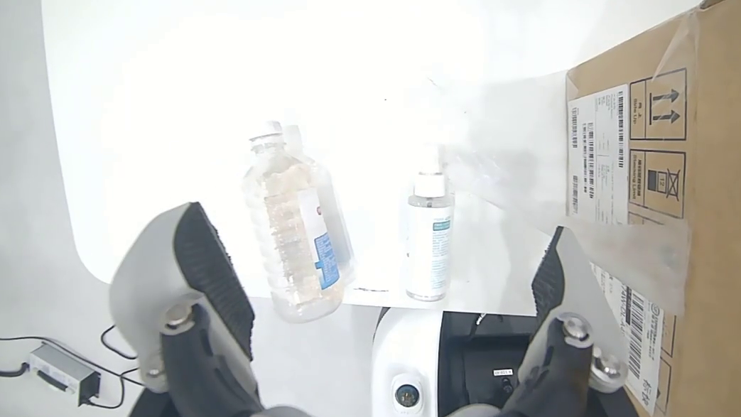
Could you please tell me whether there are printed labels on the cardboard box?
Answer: Yes, there are.
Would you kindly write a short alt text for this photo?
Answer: A robot gripper reaches toward two clear bottles on a white table, with a cardboard box at the right.
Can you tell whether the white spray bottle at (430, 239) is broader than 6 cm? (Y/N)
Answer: N
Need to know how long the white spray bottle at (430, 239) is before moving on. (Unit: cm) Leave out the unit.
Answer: 14.3
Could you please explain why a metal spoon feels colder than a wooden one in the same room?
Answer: Metal conducts heat away from your hand faster than wood does.
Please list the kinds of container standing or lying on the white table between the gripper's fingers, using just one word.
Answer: Bottles
